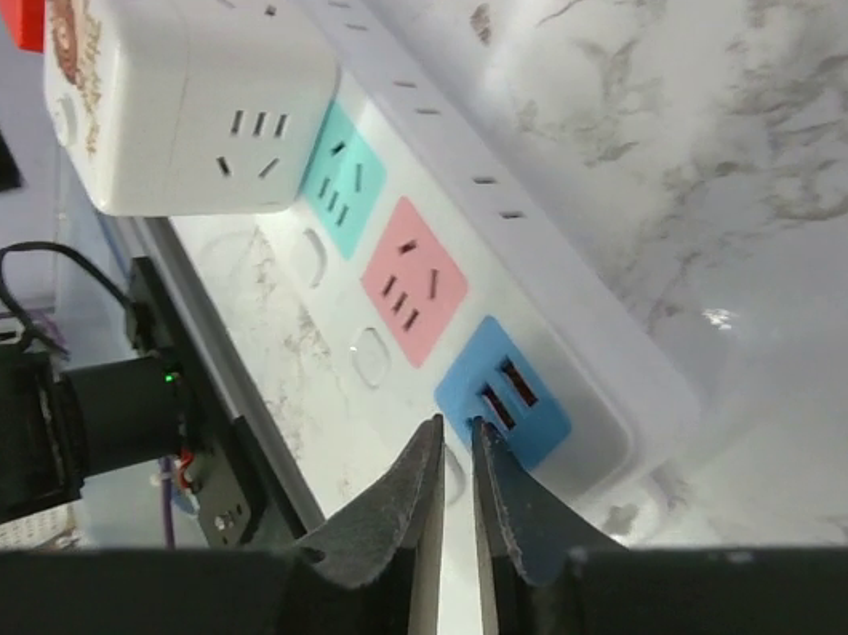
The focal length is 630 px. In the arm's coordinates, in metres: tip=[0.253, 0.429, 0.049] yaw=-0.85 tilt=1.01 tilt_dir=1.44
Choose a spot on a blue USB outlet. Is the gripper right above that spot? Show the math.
Blue USB outlet: pixel (492, 383)
Where the gripper would land: (468, 432)
Offset right in the picture ≈ 0.004 m
Offset up in the picture ≈ 0.012 m
Picture right, in the arm's axes = (cos(yaw), sin(yaw)) = (cos(-0.85), sin(-0.85)) = (0.660, -0.751)
Picture up, in the arm's axes = (-sin(yaw), cos(yaw)) = (0.751, 0.660)
Move = offset right × picture right + offset up × picture up = 0.004 × (0.660, -0.751) + 0.012 × (0.751, 0.660) = (0.012, 0.005) m
Target = tip + move = (0.253, 0.429) + (0.012, 0.005) = (0.265, 0.434) m
Length of the move = √(0.012² + 0.005²) = 0.013 m
Lined up (within 0.02 m)? 0.013 < 0.02, so yes
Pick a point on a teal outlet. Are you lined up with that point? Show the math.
Teal outlet: pixel (346, 175)
Where the gripper would land: (468, 432)
Offset right in the picture ≈ -0.052 m
Offset up in the picture ≈ 0.064 m
Picture right, in the arm's axes = (cos(yaw), sin(yaw)) = (cos(-0.85), sin(-0.85)) = (0.660, -0.751)
Picture up, in the arm's axes = (-sin(yaw), cos(yaw)) = (0.751, 0.660)
Move = offset right × picture right + offset up × picture up = -0.052 × (0.660, -0.751) + 0.064 × (0.751, 0.660) = (0.014, 0.081) m
Target = tip + move = (0.253, 0.429) + (0.014, 0.081) = (0.267, 0.510) m
Length of the move = √(0.014² + 0.081²) = 0.082 m
Lined up (within 0.02 m)? 0.082 ≥ 0.02, so no
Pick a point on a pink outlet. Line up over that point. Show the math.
Pink outlet: pixel (413, 282)
Where the gripper would land: (468, 432)
Offset right in the picture ≈ -0.024 m
Offset up in the picture ≈ 0.035 m
Picture right, in the arm's axes = (cos(yaw), sin(yaw)) = (cos(-0.85), sin(-0.85)) = (0.660, -0.751)
Picture up, in the arm's axes = (-sin(yaw), cos(yaw)) = (0.751, 0.660)
Move = offset right × picture right + offset up × picture up = -0.024 × (0.660, -0.751) + 0.035 × (0.751, 0.660) = (0.010, 0.041) m
Target = tip + move = (0.253, 0.429) + (0.010, 0.041) = (0.263, 0.470) m
Length of the move = √(0.010² + 0.041²) = 0.042 m
Already lined up (within 0.02 m)? 0.042 ≥ 0.02, so no
